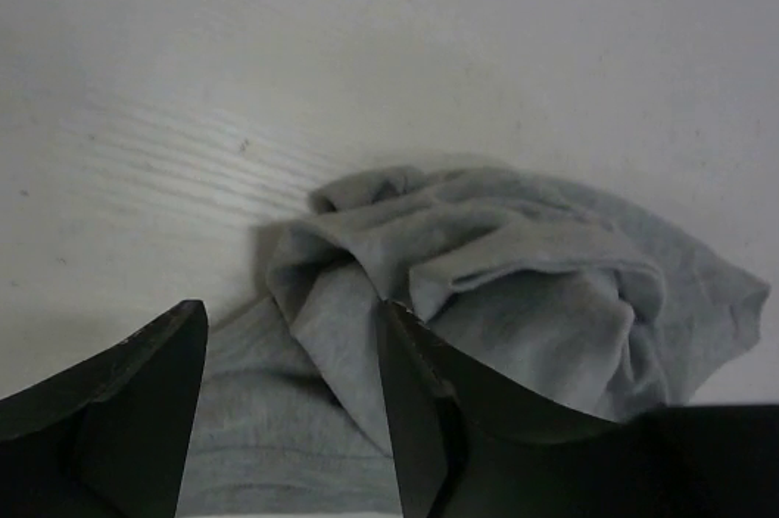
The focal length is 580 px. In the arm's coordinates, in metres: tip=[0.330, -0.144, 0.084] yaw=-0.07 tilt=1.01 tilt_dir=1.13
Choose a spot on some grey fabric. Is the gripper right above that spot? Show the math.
Grey fabric: at (558, 283)
Spot straight below the gripper: (198, 301)
Error right in the image ≈ 0.102 m
Error up in the image ≈ 0.005 m
Image right, in the arm's axes = (cos(yaw), sin(yaw)) = (cos(-0.07), sin(-0.07)) = (0.998, -0.070)
Image up, in the arm's axes = (-sin(yaw), cos(yaw)) = (0.070, 0.998)
Move = error right × image right + error up × image up = 0.102 × (0.998, -0.070) + 0.005 × (0.070, 0.998) = (0.102, -0.002) m
Target = tip + move = (0.330, -0.144) + (0.102, -0.002) = (0.432, -0.146) m
Distance to move = √(0.102² + (-0.002)²) = 0.102 m
Lined up (within 0.02 m)? 0.102 ≥ 0.02, so no
